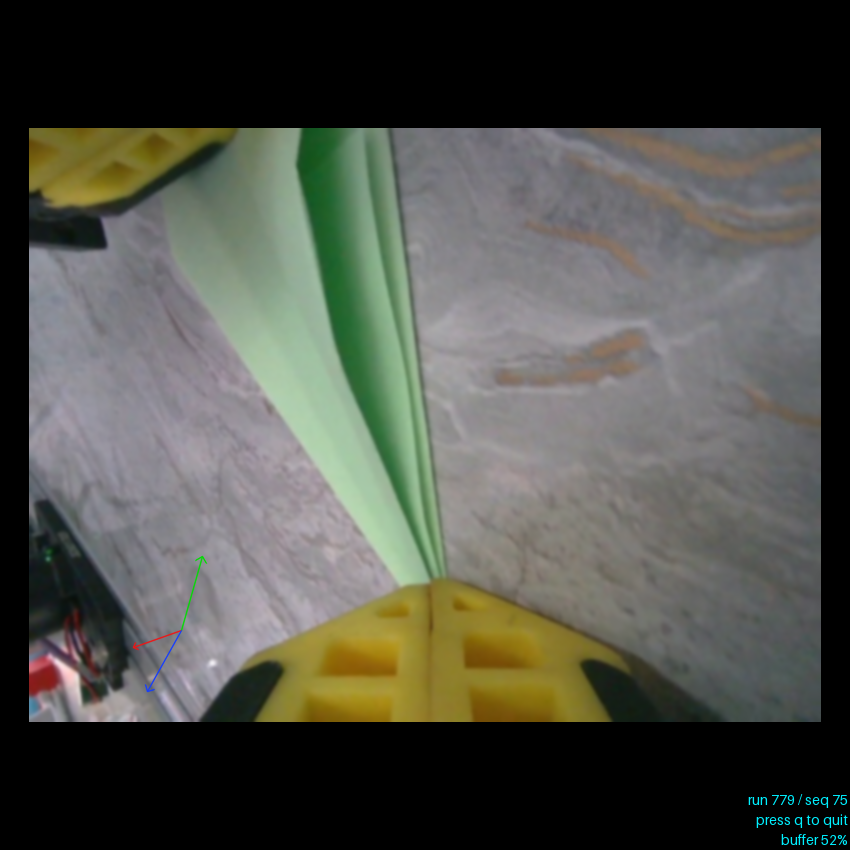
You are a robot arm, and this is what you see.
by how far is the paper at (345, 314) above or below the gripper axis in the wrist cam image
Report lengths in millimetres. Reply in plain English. That's 52 millimeters up, gripper frame.
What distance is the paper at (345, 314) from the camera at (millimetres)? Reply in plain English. Estimated at 93 millimeters.
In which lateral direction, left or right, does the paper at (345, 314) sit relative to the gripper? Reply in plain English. It's left for the paper at (345, 314).
